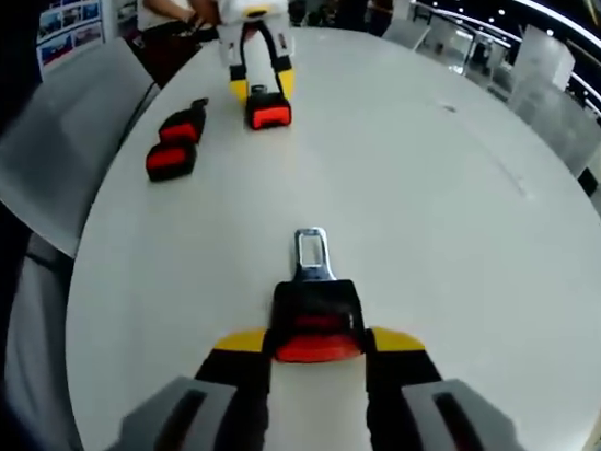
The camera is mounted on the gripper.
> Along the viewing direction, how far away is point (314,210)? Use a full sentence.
Point (314,210) is at a depth of 0.191 metres.
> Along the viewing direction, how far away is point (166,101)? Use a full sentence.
Point (166,101) is at a depth of 0.344 metres.
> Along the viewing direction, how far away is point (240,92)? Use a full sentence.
Point (240,92) is at a depth of 0.254 metres.
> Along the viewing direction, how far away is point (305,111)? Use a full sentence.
Point (305,111) is at a depth of 0.296 metres.
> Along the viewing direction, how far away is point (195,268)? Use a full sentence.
Point (195,268) is at a depth of 0.157 metres.
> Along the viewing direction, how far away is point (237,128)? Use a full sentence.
Point (237,128) is at a depth of 0.266 metres.
